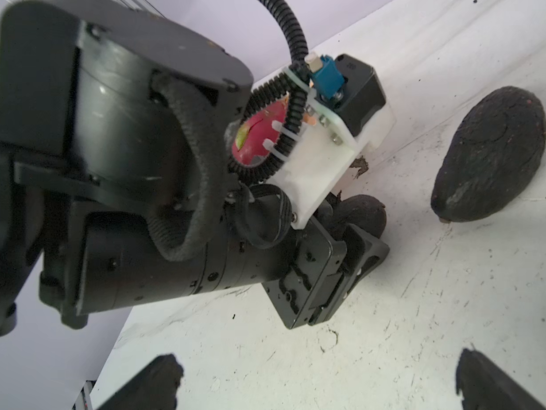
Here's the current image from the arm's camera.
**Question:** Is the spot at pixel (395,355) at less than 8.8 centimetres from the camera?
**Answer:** no

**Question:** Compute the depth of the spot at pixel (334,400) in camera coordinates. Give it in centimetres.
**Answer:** 22.8 centimetres

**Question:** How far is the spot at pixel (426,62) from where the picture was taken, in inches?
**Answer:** 12.4 inches

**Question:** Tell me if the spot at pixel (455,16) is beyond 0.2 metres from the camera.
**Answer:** yes

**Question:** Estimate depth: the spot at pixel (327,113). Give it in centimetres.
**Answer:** 17.0 centimetres

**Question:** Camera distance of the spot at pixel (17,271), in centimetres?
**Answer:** 12.8 centimetres

